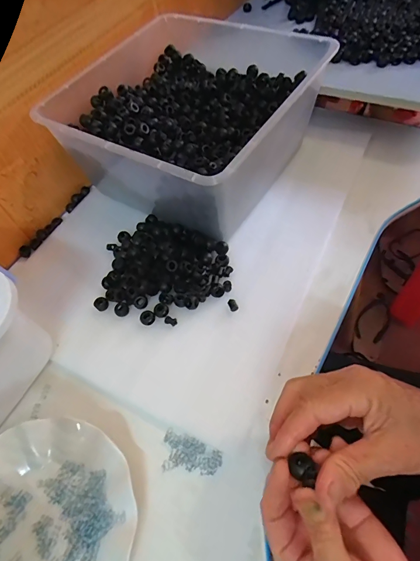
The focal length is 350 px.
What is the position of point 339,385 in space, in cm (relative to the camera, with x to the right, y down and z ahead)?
(9.3, 7.6, 25.1)

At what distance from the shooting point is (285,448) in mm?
246

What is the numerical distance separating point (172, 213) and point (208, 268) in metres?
0.093

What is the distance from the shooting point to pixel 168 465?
34.4cm

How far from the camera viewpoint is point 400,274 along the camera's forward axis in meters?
1.144

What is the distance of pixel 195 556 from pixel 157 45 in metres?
0.682

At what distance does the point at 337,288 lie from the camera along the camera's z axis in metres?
0.429

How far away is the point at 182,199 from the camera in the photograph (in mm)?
410

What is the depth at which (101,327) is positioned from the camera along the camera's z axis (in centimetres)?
42.8

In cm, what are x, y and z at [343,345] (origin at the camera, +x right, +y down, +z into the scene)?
(39.5, 19.3, 103.5)

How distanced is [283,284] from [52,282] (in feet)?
1.000

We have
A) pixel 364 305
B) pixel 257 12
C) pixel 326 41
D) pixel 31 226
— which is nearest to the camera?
pixel 326 41

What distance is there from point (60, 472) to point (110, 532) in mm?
79

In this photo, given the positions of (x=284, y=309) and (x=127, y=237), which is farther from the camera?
(x=127, y=237)

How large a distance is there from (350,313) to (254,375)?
0.780 m

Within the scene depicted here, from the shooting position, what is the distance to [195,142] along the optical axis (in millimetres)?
502

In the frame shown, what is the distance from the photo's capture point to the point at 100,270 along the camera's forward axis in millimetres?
464

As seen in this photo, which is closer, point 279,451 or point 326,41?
point 279,451

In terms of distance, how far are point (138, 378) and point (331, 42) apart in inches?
19.10

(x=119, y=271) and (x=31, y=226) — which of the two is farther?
(x=31, y=226)

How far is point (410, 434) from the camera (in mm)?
226

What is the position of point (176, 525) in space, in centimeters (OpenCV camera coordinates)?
(-3.1, 22.5, 32.1)

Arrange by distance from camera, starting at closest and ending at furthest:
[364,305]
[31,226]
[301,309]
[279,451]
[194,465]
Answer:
1. [279,451]
2. [194,465]
3. [301,309]
4. [31,226]
5. [364,305]
